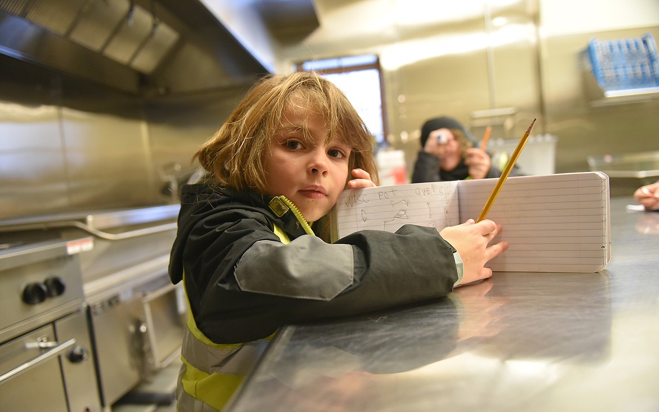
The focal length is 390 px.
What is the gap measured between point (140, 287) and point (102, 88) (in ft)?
3.95

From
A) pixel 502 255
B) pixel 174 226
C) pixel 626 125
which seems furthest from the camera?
pixel 626 125

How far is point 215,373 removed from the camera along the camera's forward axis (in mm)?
550

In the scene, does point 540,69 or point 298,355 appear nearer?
point 298,355

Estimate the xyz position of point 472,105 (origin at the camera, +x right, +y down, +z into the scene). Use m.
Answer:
(1.11, -0.78, 3.06)

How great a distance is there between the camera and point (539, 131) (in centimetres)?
301

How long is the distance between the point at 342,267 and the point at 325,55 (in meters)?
3.09

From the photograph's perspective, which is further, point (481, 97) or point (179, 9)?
point (481, 97)

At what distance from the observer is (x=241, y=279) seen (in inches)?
17.3

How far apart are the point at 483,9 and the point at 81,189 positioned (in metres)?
3.00

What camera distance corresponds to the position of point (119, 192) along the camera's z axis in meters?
2.17

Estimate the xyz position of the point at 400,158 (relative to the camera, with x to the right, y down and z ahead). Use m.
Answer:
(0.39, -0.26, 2.16)

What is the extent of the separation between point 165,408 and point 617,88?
3.14 m

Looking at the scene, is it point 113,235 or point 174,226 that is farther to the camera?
point 174,226

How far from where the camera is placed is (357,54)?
3.22 meters

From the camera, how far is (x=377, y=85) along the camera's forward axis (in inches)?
127

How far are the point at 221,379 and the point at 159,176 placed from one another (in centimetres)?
225

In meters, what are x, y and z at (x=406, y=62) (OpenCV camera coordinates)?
(0.61, -1.14, 3.15)

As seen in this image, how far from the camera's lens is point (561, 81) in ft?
9.52

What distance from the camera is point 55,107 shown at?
5.78ft

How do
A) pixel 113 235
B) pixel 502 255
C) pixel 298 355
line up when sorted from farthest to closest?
pixel 113 235 → pixel 502 255 → pixel 298 355

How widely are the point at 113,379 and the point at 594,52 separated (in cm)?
319

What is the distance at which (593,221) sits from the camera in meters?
0.54
